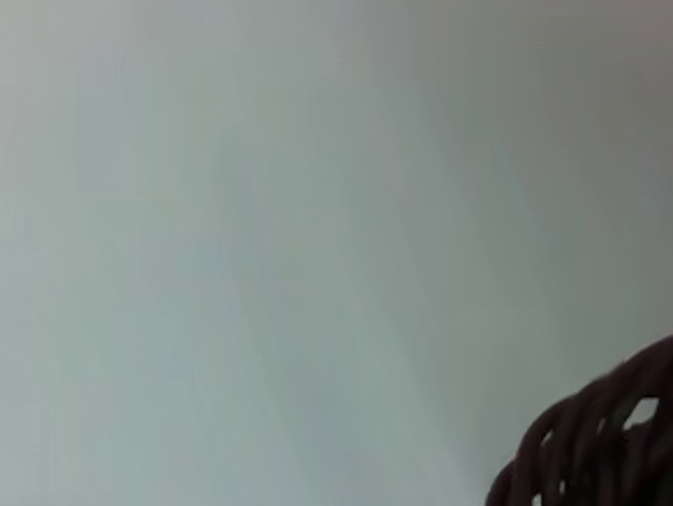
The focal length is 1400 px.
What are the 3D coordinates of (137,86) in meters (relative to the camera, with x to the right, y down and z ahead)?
(-0.045, -0.038, 0.324)

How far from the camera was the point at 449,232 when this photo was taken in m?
0.309

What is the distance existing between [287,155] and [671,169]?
0.085 metres

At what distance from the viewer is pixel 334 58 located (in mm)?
326

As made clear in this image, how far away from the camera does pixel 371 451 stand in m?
0.291

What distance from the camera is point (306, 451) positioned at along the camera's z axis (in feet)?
0.958

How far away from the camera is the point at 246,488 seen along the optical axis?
0.289m

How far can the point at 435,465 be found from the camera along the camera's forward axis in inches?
11.42

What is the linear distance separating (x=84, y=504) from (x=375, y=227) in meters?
0.087

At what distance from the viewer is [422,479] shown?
0.948ft

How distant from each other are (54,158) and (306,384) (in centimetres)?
7.8

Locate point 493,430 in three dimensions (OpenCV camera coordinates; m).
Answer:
(0.033, 0.037, 0.292)

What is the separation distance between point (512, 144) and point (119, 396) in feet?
0.340

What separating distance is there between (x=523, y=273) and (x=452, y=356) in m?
0.025

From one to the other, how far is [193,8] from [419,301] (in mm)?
89

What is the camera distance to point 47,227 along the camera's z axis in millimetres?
312

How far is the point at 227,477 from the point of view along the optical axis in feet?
0.954

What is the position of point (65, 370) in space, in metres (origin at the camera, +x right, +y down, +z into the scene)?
(-0.058, 0.025, 0.300)
